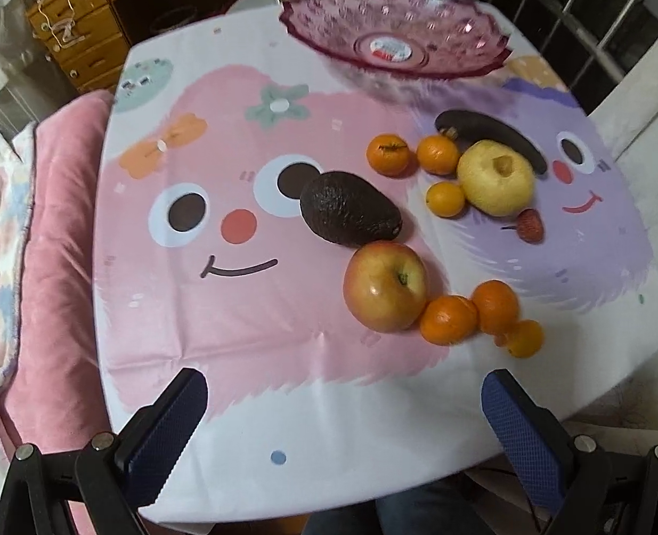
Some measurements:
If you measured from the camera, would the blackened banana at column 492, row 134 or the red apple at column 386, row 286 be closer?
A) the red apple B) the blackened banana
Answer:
A
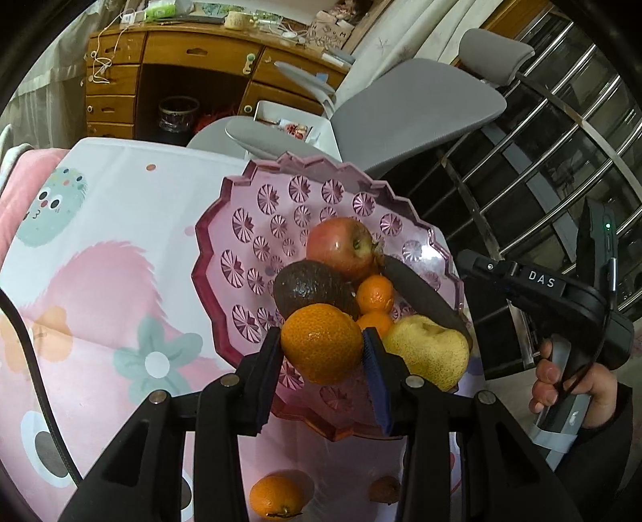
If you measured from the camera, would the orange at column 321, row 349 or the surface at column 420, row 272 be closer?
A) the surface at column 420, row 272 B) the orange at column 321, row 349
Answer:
B
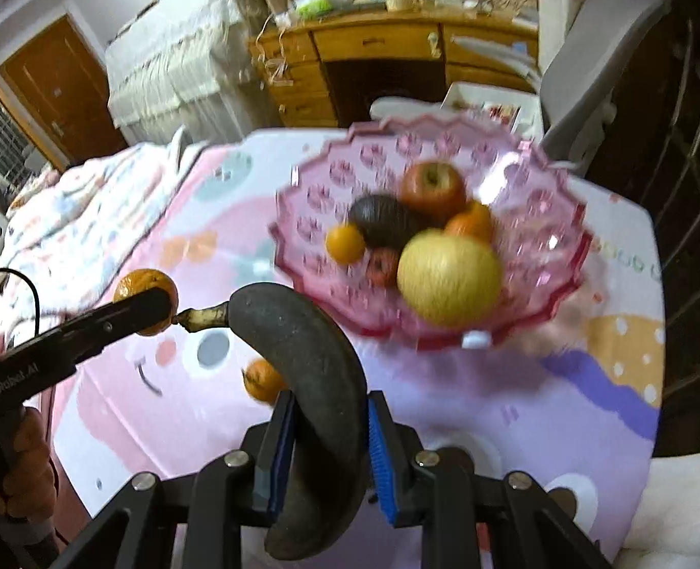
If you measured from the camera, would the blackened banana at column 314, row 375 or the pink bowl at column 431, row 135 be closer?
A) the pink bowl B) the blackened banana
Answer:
B
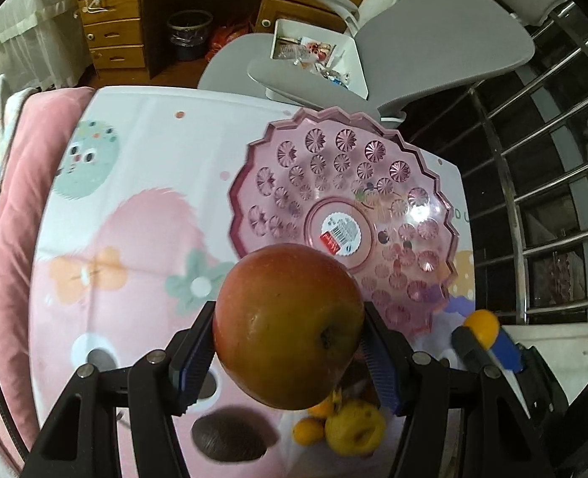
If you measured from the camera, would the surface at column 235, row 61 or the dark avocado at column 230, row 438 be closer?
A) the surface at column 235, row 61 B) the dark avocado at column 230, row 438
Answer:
B
